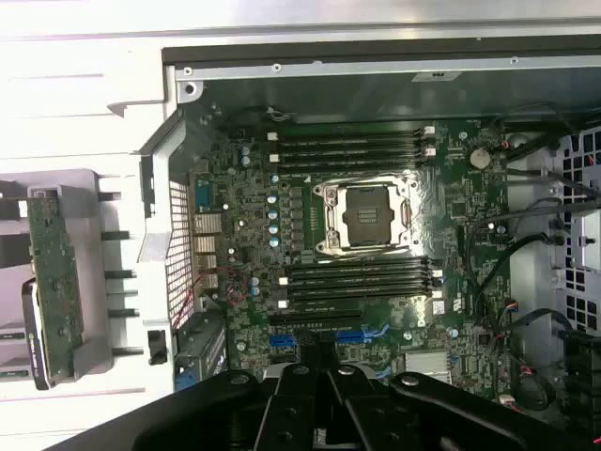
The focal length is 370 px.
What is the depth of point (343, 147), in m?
0.36
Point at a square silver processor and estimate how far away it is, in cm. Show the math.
Pixel: (368, 210)
Opposite edges: (325, 217), (411, 213)
Size in pixels = sqrt((411 - 325)**2 + (217 - 213)**2) = 86 px
Actual size ~ 8.3 cm
Depth = focal length * actual size / size in pixels = 370 * 8.3 / 86 = 35.7 cm
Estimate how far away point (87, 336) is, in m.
0.37
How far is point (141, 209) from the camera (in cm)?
22.3
